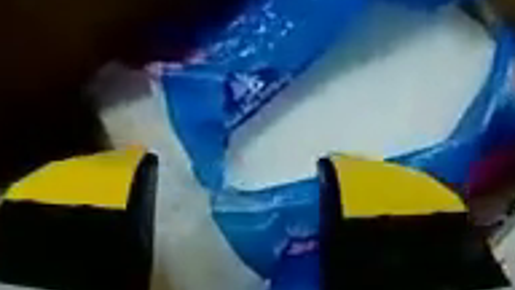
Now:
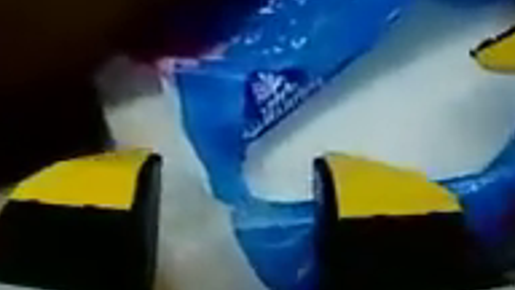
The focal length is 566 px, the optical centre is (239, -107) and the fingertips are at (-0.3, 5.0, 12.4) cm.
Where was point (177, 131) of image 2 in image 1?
[166, 128]
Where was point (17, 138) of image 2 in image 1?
[11, 140]
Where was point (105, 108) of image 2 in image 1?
[101, 111]
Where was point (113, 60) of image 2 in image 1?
[106, 67]
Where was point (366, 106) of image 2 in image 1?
[331, 98]
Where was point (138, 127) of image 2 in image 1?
[131, 126]
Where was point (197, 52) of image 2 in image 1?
[182, 57]
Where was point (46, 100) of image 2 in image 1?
[39, 104]
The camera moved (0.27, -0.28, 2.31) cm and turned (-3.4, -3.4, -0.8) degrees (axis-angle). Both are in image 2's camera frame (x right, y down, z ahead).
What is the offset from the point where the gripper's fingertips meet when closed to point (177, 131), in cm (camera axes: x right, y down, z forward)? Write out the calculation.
Match in image 1: (166, 128)
Lens distortion: large, but it has little effect on this depth
With the camera's turn undone = (166, 128) rotated by (3.4, 3.4, 0.8) degrees = (198, 87)
Shift in y = 87 - 131 = -44 px
Pixels from centre = 87 - (-107) = 194 px
Depth = (focal length · move down - pixels from centre · move ahead) / shift = (566 · (-0.28) - 194 · 2.31) / (-44) = (-158.48 - 448.14) / (-44) = -606.62 / (-44) = 13.8 cm
Right of the camera ≈ -1.6 cm
Down from the camera ≈ 6.2 cm
Offset = (right, down, depth) - fingertips = (-1.6, 6.2, 13.8) - (-0.3, 5.0, 12.4) = (-1.3, 1.2, 1.4) cm
If I closed now, would that point be between the fingertips? maybe
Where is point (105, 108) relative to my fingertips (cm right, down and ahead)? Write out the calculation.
Match in image 1: (101, 111)
Lens distortion: large, but it has little effect on this depth
With the camera's turn undone = (101, 111) rotated by (3.4, 3.4, 0.8) degrees = (136, 69)
Shift in y = 69 - 108 = -39 px
Pixels from centre = 69 - (-107) = 176 px
Depth = (focal length · move down - pixels from centre · move ahead) / shift = (566 · (-0.28) - 176 · 2.31) / (-39) = (-158.48 - 406.56) / (-39) = -565.04 / (-39) = 14.5 cm
Right of the camera ≈ -3.7 cm
Down from the camera ≈ 5.9 cm
Offset = (right, down, depth) - fingertips = (-3.7, 5.9, 14.5) - (-0.3, 5.0, 12.4) = (-3.4, 0.9, 2.1) cm
If I closed now, would that point be between the fingertips? no
